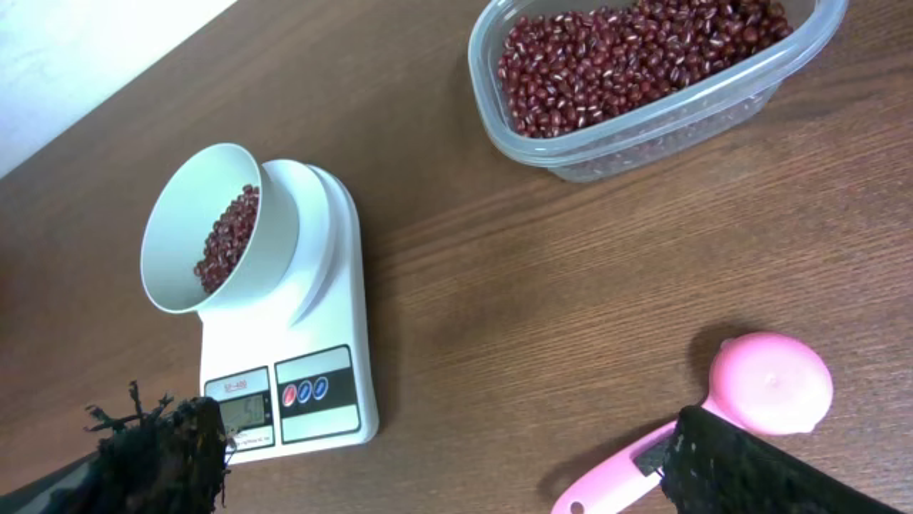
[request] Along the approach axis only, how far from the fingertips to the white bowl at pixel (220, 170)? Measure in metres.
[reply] about 0.266 m
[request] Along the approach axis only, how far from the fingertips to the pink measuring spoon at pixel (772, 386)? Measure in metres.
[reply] about 0.084 m
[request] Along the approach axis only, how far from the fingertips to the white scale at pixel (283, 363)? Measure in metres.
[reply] about 0.192 m
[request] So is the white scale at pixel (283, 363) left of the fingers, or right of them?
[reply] left
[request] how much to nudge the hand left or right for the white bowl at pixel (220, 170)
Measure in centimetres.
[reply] 17.5 cm left
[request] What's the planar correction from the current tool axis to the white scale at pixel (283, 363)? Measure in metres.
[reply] 0.121 m left, then 0.133 m down
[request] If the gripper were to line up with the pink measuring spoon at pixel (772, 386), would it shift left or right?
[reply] right
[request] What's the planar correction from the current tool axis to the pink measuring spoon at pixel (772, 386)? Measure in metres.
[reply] 0.136 m right, then 0.060 m down
